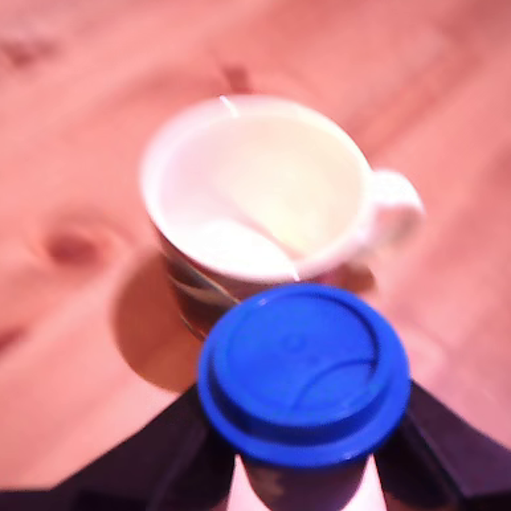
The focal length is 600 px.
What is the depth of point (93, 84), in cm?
34.8
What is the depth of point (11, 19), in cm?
37.4
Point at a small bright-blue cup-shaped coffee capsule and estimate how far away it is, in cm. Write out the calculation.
Location: (305, 373)
Edges: (199, 377), (409, 377)
Apparent span = 409 - 199 = 210 px
Physical span ≈ 3.4 cm
Distance = focal length · physical span / apparent span = 600 · 3.4 / 210 = 9.7 cm
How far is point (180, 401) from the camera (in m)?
0.108
